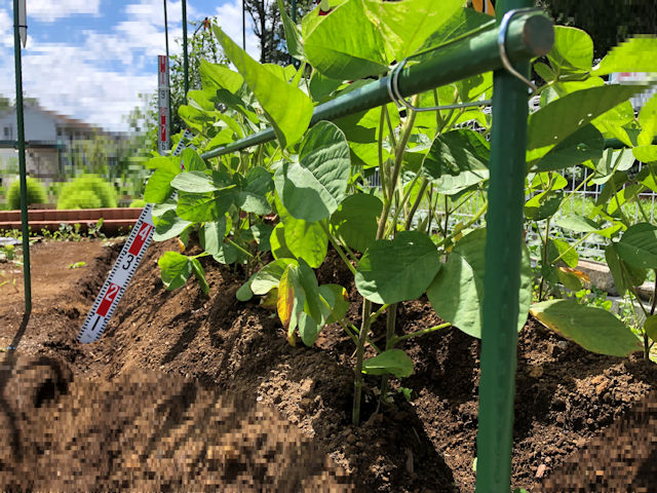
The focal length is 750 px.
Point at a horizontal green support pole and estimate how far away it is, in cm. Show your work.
Position in the image: (432, 73)
Endpoints: (201, 156), (552, 27)
Apparent size = √((552 − 201)² + (156 − 27)²) = 374 px
Real size ≈ 34.7 cm
Depth = focal length × real size ÷ apparent size = 750 × 34.7 ÷ 374 = 69.6 cm
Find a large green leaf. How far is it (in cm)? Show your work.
Position in the image: (271, 93)
Endpoints: (214, 26), (304, 131)
Apparent size = √((304 − 214)² + (131 − 26)²) = 138 px
Real size ≈ 15.0 cm
Depth = focal length × real size ÷ apparent size = 750 × 15.0 ÷ 138 = 81.5 cm
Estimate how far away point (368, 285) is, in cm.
78.7
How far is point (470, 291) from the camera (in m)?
0.761
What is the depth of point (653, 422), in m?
0.928
